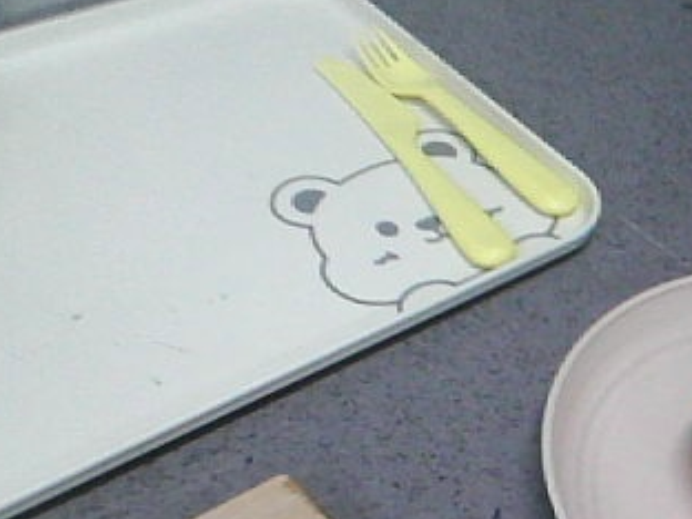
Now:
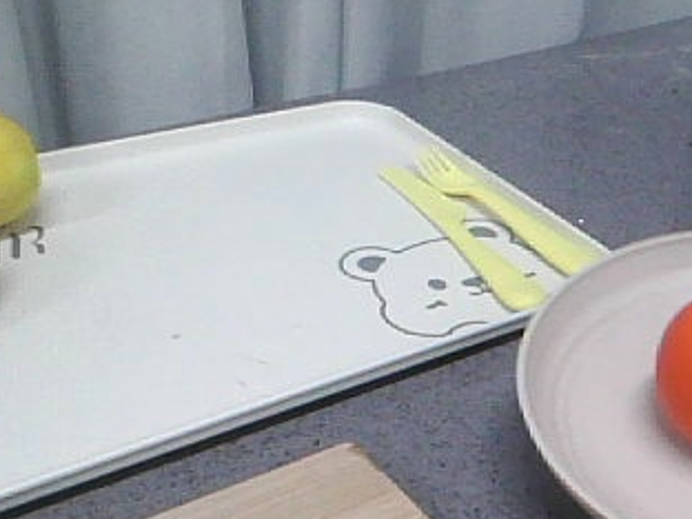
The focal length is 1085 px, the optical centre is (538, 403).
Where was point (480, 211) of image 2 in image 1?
[435, 119]
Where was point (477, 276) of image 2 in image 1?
[434, 215]
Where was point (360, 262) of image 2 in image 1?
[295, 200]
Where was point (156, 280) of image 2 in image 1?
[53, 234]
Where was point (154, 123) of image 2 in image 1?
out of view
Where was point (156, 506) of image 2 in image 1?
out of view
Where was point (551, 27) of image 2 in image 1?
out of view
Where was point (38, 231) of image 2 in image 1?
out of view
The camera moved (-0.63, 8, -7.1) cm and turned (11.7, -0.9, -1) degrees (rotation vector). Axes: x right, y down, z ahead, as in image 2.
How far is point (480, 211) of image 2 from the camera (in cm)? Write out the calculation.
Match in image 1: (435, 119)
Lens distortion: small
Corrected for the turn = (435, 119) rotated by (-11.7, 0.9, 1) degrees = (458, 345)
Disparity in y = 345 - 211 = 134 px
Pixels from centre = 345 - 403 = -58 px
Depth = (focal length · move down - pixels from centre · move ahead) / disparity = (1085 · 8 - (-58) · (-7.1)) / 134 = (8680 - 411.8) / 134 = 8268.2 / 134 = 61.7 cm
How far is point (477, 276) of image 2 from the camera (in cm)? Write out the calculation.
Match in image 1: (434, 215)
Lens distortion: small
Corrected for the turn = (434, 215) rotated by (-11.7, 0.9, 1) degrees = (454, 437)
Disparity in y = 437 - 276 = 161 px
Pixels from centre = 437 - 403 = 34 px
Depth = (focal length · move down - pixels from centre · move ahead) / disparity = (1085 · 8 - 34 · (-7.1)) / 161 = (8680 - (-241.4)) / 161 = 8921.4 / 161 = 55.4 cm
